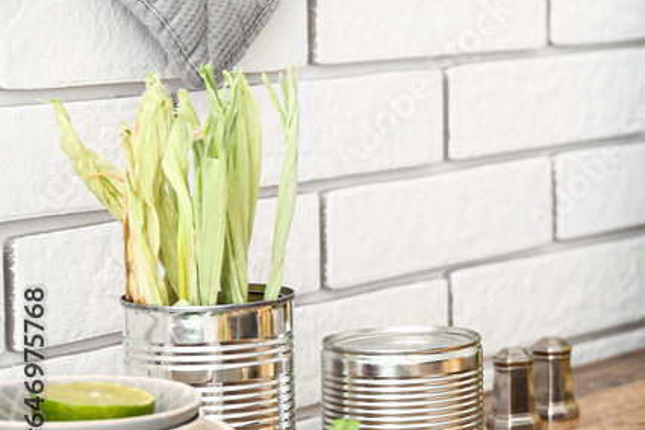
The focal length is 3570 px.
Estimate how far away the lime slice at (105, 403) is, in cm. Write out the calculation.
Opposite edges: (41, 400), (155, 400)
Actual size ≈ 5.7 cm
Size in pixels = 155 - 41 = 114 px
Depth = focal length × actual size / size in pixels = 3570 × 5.7 / 114 = 178.5 cm
